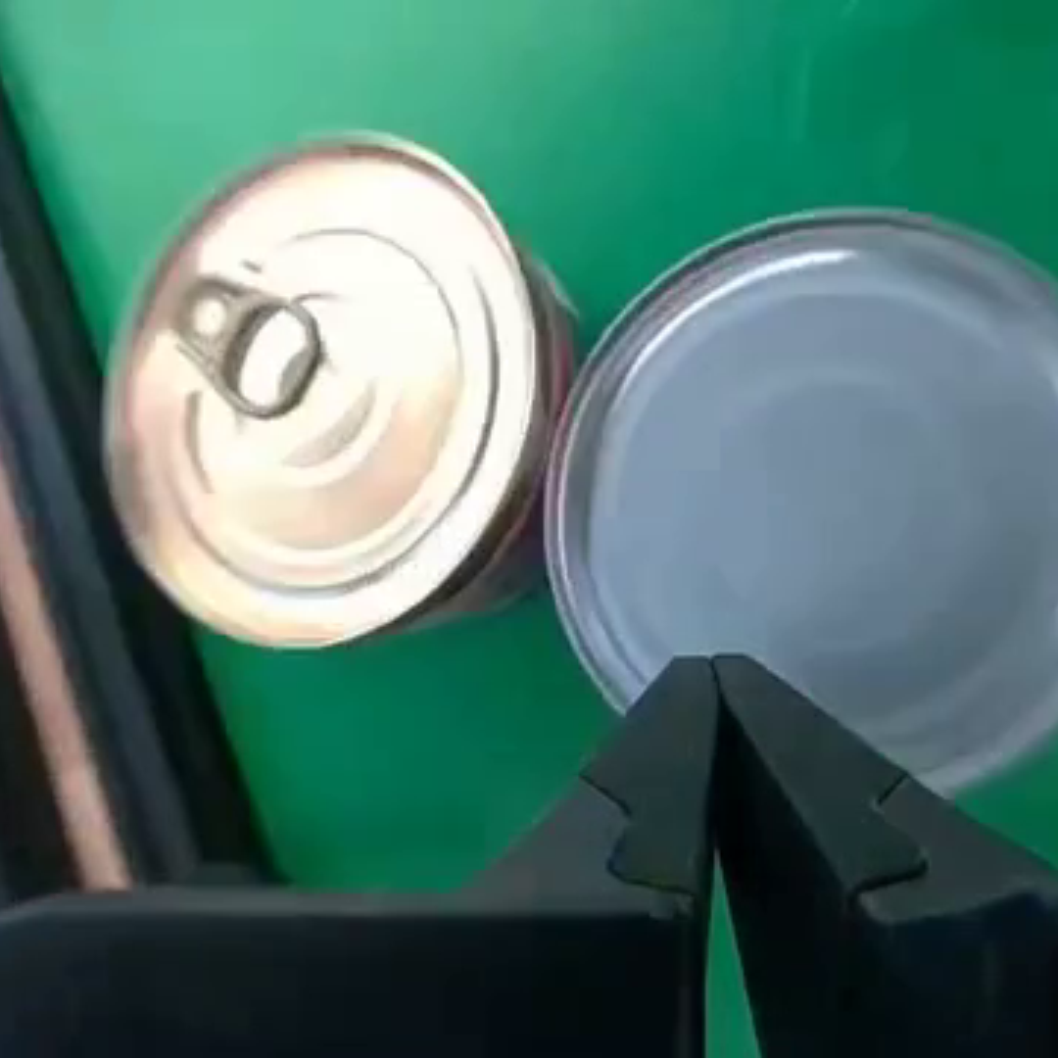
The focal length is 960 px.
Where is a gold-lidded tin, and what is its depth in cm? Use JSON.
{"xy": [342, 357], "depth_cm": 13.8}
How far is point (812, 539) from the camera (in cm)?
11.8
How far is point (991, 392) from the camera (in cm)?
11.4
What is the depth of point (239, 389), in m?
0.142
